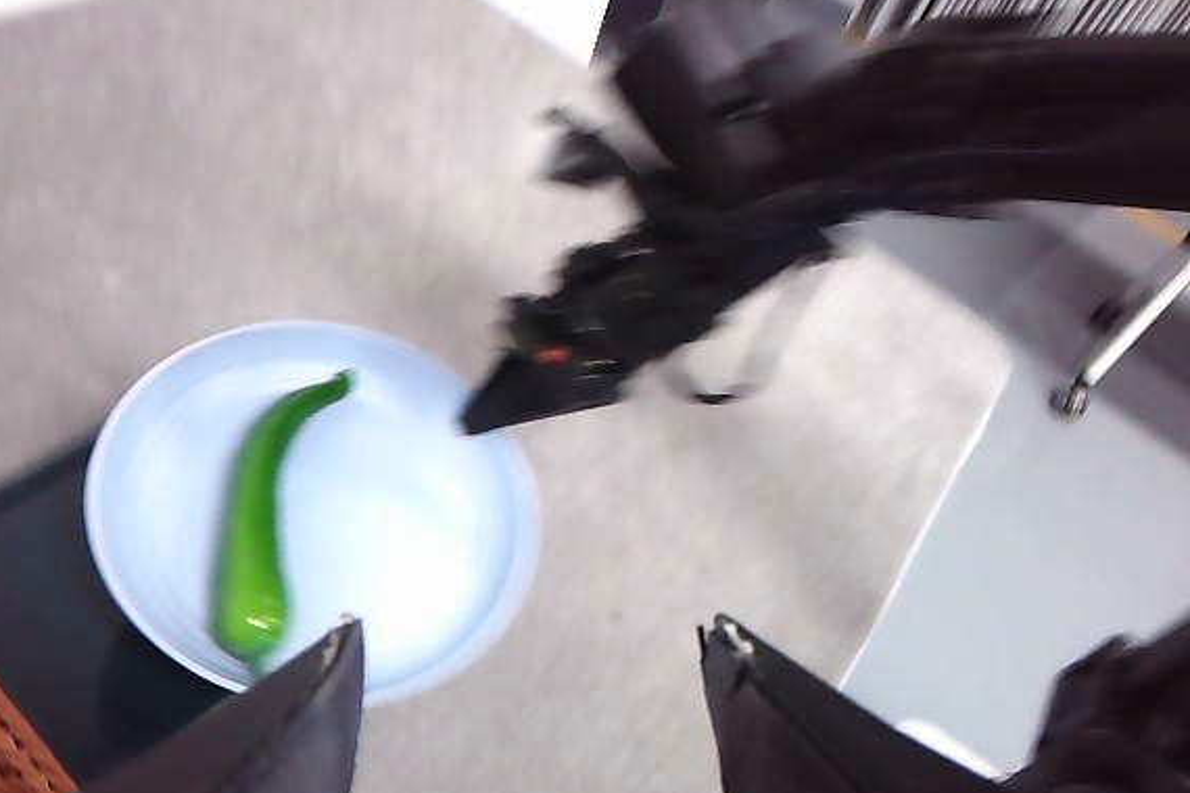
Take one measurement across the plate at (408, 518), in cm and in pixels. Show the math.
Real span ~ 23.5 cm
Opposite edges: (87, 488), (538, 530)
Span in the image = sqrt((538 - 87)**2 + (530 - 488)**2) = 453 px
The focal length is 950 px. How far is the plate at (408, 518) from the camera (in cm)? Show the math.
Distance = focal length * real span / span in the image = 950 * 23.5 / 453 = 49.3 cm
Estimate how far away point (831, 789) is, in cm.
8.7
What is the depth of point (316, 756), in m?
0.094
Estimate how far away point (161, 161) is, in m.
0.684
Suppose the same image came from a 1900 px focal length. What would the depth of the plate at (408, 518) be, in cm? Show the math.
Distance = focal length * real span / span in the image = 1900 * 23.5 / 453 = 98.6 cm
